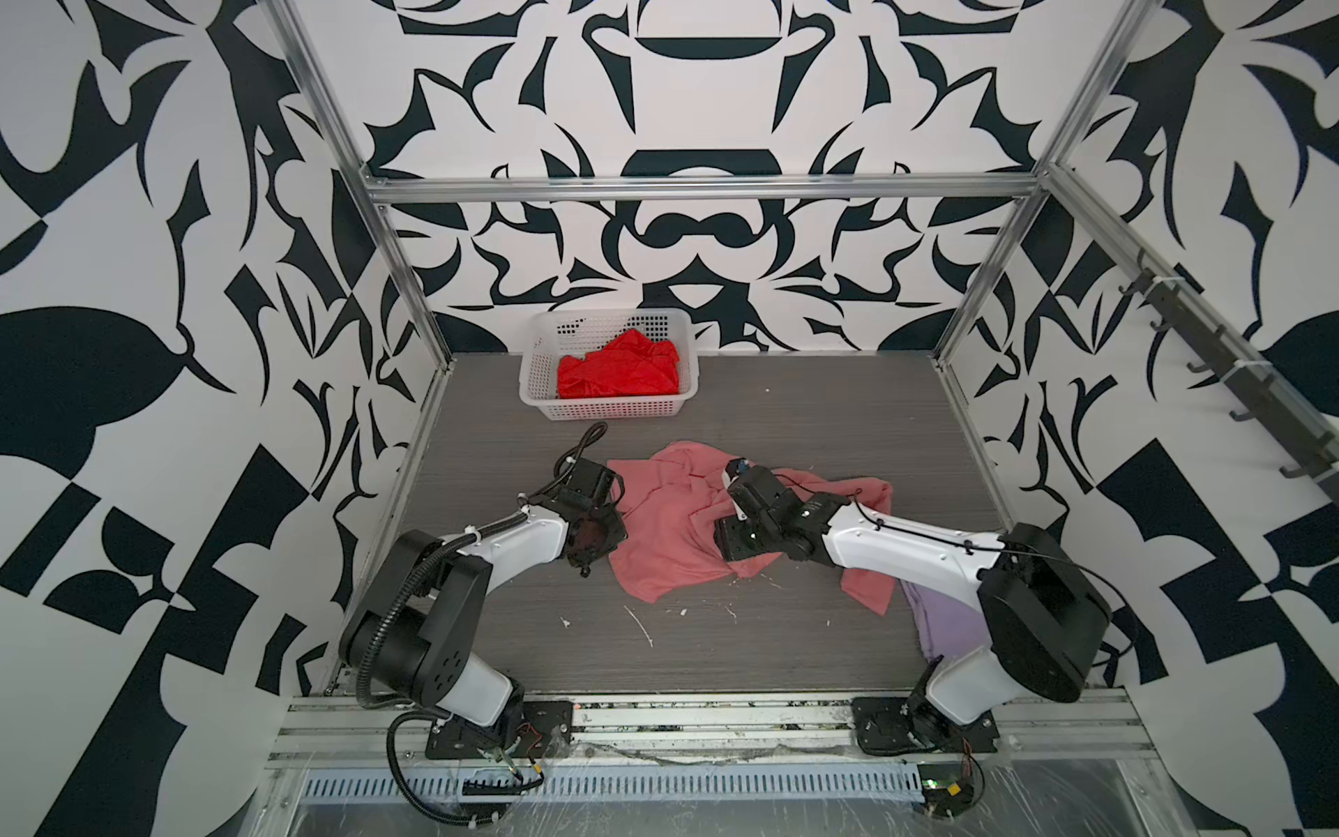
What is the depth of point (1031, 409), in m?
0.99
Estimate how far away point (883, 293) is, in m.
1.16
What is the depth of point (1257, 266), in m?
0.61
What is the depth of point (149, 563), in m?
0.57
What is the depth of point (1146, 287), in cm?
70.8
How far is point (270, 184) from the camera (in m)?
0.75
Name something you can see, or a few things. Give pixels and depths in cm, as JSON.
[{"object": "white plastic basket", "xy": [577, 363], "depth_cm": 118.8}, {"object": "white slotted cable duct", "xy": [745, 782], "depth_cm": 71.5}, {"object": "small green circuit board", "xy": [943, 786], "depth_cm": 71.9}, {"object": "red t shirt", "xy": [633, 364], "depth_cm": 113.9}]
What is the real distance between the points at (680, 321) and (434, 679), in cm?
87.2
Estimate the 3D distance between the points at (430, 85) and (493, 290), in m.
0.40
